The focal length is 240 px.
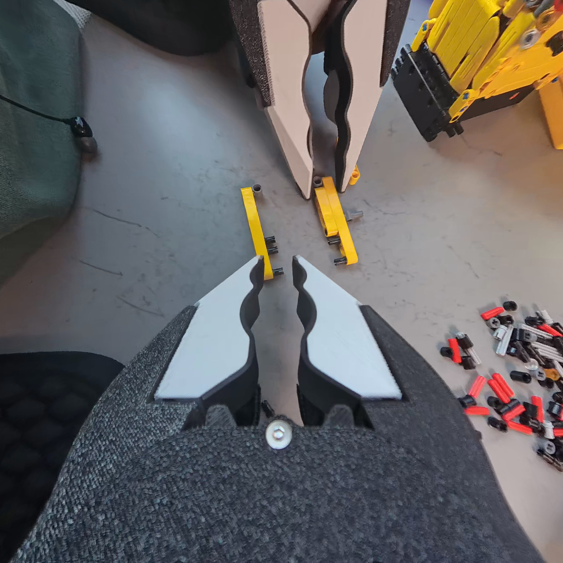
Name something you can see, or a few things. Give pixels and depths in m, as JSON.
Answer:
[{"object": "loose yellow beam", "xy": [257, 231], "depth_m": 0.167}]

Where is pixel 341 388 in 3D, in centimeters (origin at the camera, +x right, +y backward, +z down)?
(1.6, -6.5, 3.0)

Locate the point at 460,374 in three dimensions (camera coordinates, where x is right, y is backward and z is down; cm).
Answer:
(12.6, -16.6, 6.5)

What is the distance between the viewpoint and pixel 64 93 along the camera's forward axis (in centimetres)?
17.4

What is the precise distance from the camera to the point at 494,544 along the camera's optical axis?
0.04 metres

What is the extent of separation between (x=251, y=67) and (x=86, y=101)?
6.05 inches

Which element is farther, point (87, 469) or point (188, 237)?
point (188, 237)

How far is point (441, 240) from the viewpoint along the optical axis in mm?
185

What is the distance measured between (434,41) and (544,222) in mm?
166

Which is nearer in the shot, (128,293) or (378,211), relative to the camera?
(128,293)

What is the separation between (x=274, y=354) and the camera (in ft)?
0.53

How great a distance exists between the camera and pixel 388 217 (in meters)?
0.19

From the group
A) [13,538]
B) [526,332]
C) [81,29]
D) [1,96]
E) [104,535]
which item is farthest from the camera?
[81,29]

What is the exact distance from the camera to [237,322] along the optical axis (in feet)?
0.28

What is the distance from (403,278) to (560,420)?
139mm

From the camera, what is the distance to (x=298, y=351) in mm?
162

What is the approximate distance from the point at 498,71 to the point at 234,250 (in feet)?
0.68

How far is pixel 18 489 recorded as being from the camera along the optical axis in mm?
119
